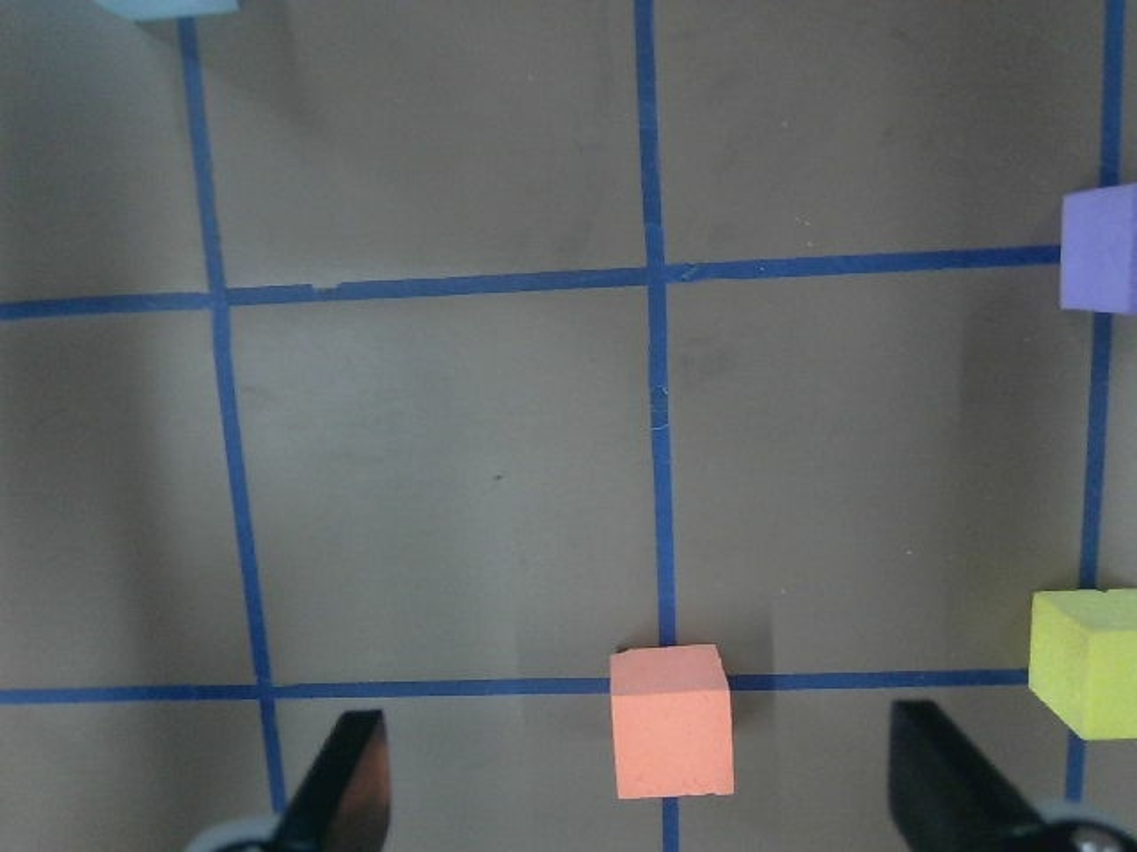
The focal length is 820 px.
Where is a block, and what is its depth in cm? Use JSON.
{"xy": [672, 741], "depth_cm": 43.1}
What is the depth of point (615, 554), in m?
0.478
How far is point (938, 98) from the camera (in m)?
0.428
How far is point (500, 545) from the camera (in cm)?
48.1
